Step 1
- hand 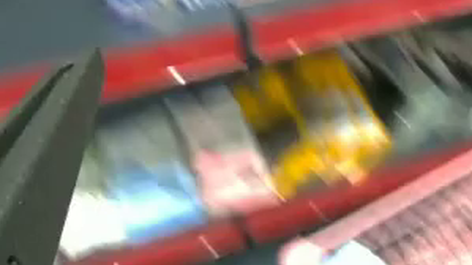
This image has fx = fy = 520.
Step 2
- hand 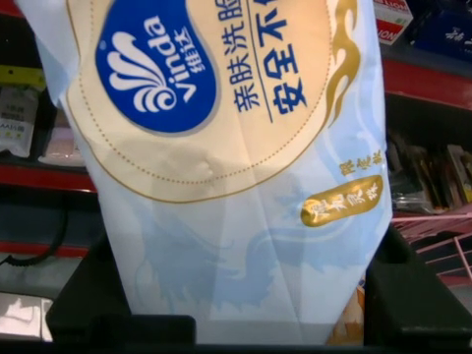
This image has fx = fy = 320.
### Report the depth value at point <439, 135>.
101.8 centimeters.

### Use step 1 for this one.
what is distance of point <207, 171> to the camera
82.8 centimeters.

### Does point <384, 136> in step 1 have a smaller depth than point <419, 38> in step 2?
No.

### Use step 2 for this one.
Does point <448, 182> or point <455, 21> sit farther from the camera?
Point <448, 182>.

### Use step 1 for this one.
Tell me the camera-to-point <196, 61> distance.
49.6 centimeters.

